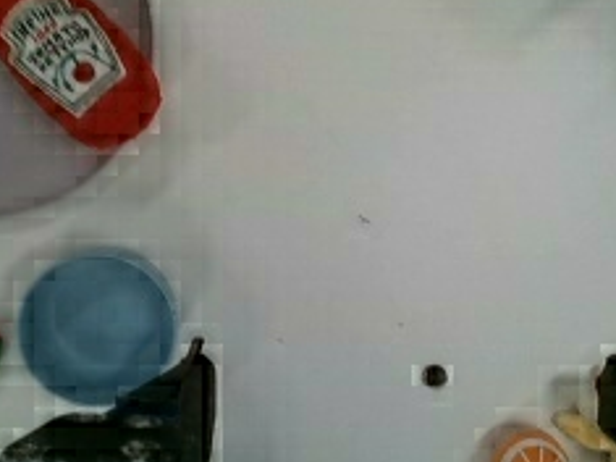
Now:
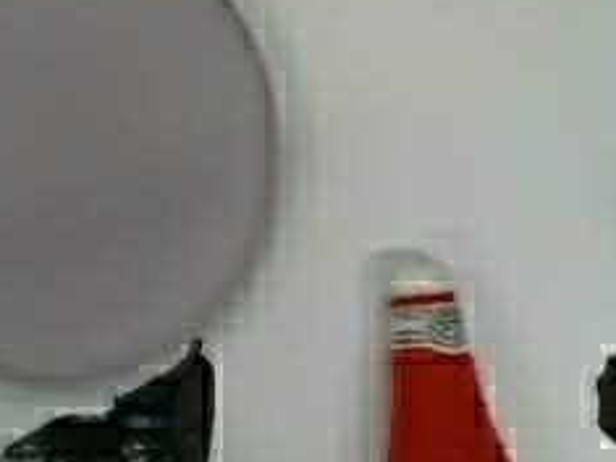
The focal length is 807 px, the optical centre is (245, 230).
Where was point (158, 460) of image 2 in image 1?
on the gripper
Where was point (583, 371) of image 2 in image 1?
out of view
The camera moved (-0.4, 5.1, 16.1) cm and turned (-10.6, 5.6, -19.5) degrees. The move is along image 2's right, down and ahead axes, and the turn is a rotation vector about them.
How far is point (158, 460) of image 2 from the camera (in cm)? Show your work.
Match in image 1: it moves with the camera, so can't triangulate
Estimated depth ≈ 11.1 cm
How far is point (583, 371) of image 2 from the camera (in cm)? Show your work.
Match in image 1: out of view, so can't triangulate
Estimated depth ≈ 42.7 cm
